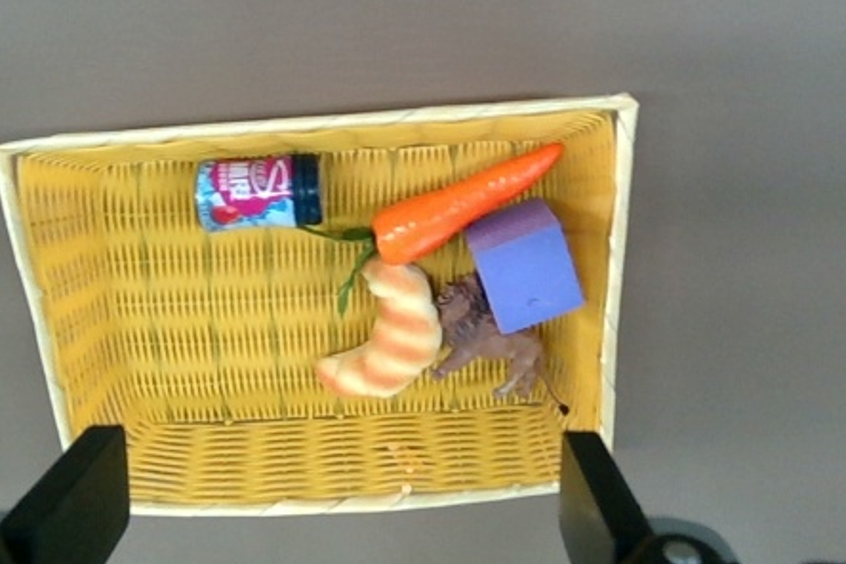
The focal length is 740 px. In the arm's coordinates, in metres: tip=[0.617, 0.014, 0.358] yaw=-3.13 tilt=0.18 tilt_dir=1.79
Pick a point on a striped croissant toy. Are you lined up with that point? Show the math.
Striped croissant toy: pixel (382, 366)
Going straight down, the gripper lands at: (359, 133)
Gap right in the picture ≈ 0.012 m
Gap up in the picture ≈ -0.176 m
Picture right, in the arm's axes = (cos(yaw), sin(yaw)) = (cos(-3.13), sin(-3.13)) = (-1.000, -0.012)
Picture up, in the arm's axes = (-sin(yaw), cos(yaw)) = (0.012, -1.000)
Move = gap right × picture right + gap up × picture up = 0.012 × (-1.000, -0.012) + (-0.176) × (0.012, -1.000) = (-0.014, 0.176) m
New position = tip + move = (0.617, 0.014) + (-0.014, 0.176) = (0.603, 0.190) m
Length of the move = √((-0.014)² + 0.176²) = 0.177 m
Lined up (within 0.02 m)? 0.177 ≥ 0.02, so no
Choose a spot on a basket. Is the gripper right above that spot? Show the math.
Basket: pixel (181, 336)
Going straight down, the gripper lands at: (359, 133)
Gap right in the picture ≈ -0.136 m
Gap up in the picture ≈ -0.166 m
Picture right, in the arm's axes = (cos(yaw), sin(yaw)) = (cos(-3.13), sin(-3.13)) = (-1.000, -0.012)
Picture up, in the arm's axes = (-sin(yaw), cos(yaw)) = (0.012, -1.000)
Move = gap right × picture right + gap up × picture up = -0.136 × (-1.000, -0.012) + (-0.166) × (0.012, -1.000) = (0.134, 0.168) m
New position = tip + move = (0.617, 0.014) + (0.134, 0.168) = (0.751, 0.182) m
Length of the move = √(0.134² + 0.168²) = 0.215 m
Lined up (within 0.02 m)? 0.215 ≥ 0.02, so no
